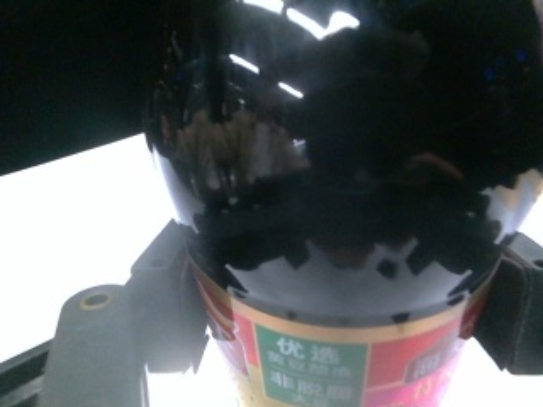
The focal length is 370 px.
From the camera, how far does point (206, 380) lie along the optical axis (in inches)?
7.35

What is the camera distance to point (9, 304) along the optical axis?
244 millimetres

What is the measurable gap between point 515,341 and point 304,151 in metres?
0.065

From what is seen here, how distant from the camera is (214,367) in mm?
193

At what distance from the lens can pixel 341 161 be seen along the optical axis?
0.149 ft

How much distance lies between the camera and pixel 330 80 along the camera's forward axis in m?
0.043

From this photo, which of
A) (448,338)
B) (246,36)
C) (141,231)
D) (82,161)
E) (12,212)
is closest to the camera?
(246,36)

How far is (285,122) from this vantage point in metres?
0.046

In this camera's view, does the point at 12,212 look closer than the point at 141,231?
No

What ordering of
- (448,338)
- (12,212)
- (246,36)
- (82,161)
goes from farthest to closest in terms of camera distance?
(82,161)
(12,212)
(448,338)
(246,36)

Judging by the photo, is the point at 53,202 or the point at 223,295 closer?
the point at 223,295

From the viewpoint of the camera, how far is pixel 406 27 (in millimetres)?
41

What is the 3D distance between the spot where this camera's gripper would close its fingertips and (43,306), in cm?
21.3

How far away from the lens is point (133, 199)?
34.2 cm

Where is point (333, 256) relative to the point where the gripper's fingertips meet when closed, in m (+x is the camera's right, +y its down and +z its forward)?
(-0.008, 0.001, -0.060)

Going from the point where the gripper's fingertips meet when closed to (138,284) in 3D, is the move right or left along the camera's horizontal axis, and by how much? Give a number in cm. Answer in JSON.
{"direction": "left", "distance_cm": 4.3}

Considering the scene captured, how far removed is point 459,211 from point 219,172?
3.3 cm

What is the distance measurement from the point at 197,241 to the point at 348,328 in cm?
2.9

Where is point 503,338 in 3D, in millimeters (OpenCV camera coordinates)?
(51, 30, 77)

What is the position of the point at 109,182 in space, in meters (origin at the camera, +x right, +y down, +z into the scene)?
(-0.158, -0.021, 0.374)

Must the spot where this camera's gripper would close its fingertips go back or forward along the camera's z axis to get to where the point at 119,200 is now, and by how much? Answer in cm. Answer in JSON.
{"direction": "forward", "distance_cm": 23.0}

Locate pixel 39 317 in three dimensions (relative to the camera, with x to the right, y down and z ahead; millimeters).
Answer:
(-140, 69, 233)

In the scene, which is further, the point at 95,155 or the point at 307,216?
the point at 95,155

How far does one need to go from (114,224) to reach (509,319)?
0.972ft

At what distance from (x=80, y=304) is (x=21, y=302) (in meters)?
0.221

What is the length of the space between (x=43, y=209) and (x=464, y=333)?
0.360 meters

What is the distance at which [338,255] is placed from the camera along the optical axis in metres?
0.051
